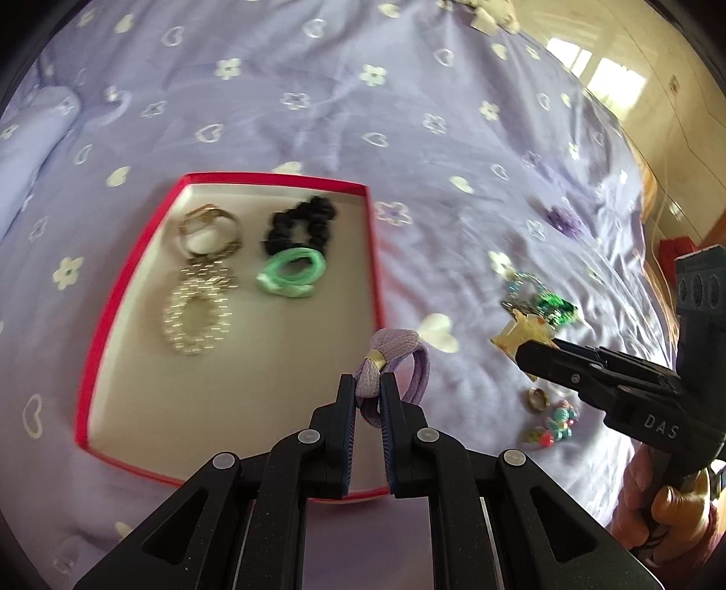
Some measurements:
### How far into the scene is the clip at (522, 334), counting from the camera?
15.5 centimeters

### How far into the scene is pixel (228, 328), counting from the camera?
19.2 centimeters

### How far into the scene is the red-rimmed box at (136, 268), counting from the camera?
18.1 centimeters

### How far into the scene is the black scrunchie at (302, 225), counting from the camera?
25.4 centimeters

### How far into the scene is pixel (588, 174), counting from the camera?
46.7 centimeters

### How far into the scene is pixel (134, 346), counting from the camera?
16.1 centimeters

